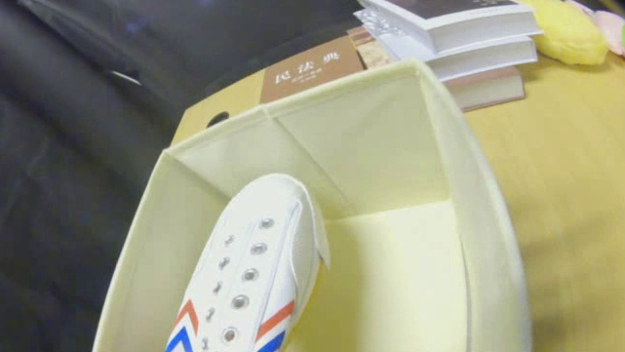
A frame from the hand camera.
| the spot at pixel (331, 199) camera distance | 26 centimeters. |
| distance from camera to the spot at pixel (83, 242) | 65 centimeters. |
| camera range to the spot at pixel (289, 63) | 56 centimeters. |
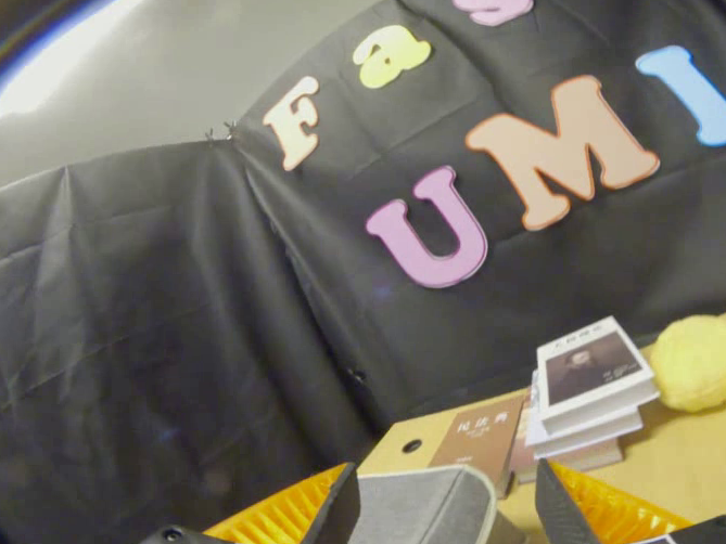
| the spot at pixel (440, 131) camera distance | 86 centimeters. |
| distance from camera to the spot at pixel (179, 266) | 107 centimeters. |
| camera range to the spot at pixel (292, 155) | 123 centimeters. |
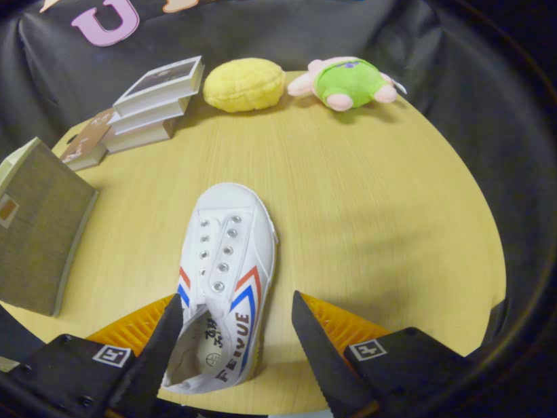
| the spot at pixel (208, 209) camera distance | 22 centimeters. |
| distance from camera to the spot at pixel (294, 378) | 15 centimeters. |
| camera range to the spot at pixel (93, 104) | 60 centimeters. |
